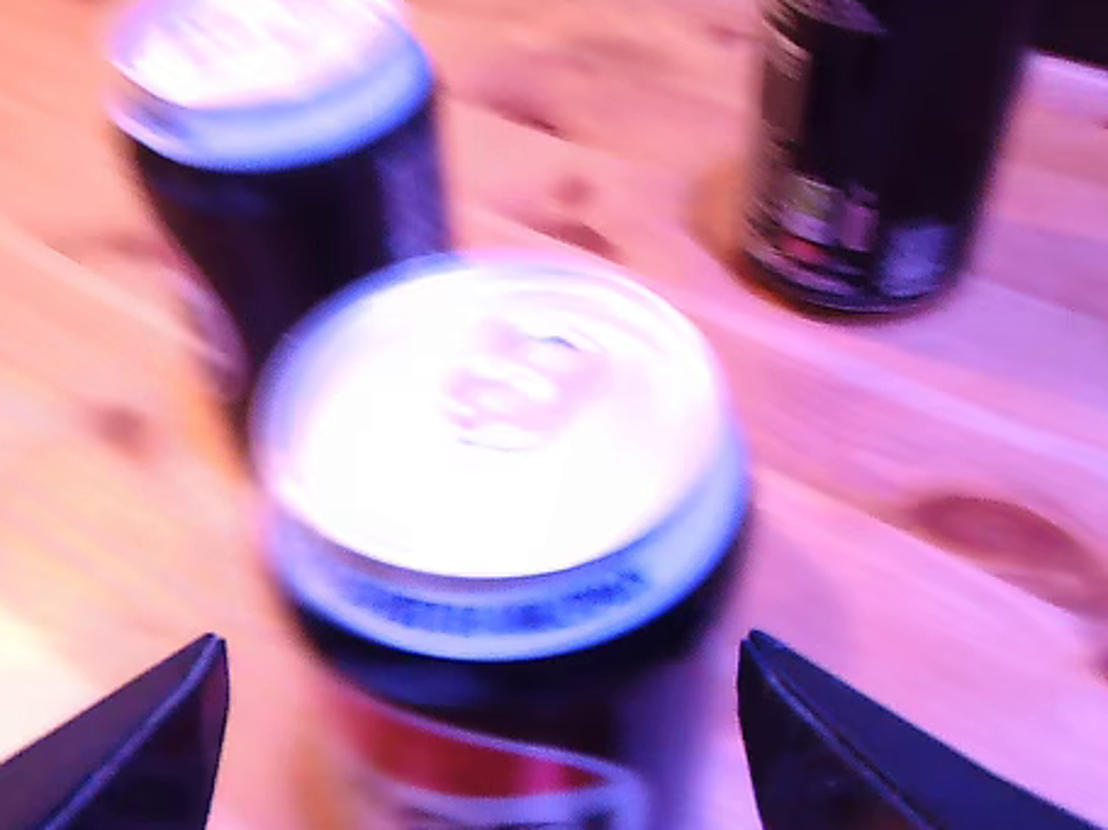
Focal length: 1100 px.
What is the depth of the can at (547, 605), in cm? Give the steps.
Actual size ≈ 5.0 cm
Edge pixels: (333, 671), (738, 548)
Apparent size = √((738 - 333)² + (671 - 548)²) = 423 px
Distance from the camera = focal length × actual size / apparent size = 1100 × 5.0 / 423 = 13.0 cm
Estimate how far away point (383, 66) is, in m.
0.204
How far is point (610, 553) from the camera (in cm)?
12.0
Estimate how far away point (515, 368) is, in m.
0.139
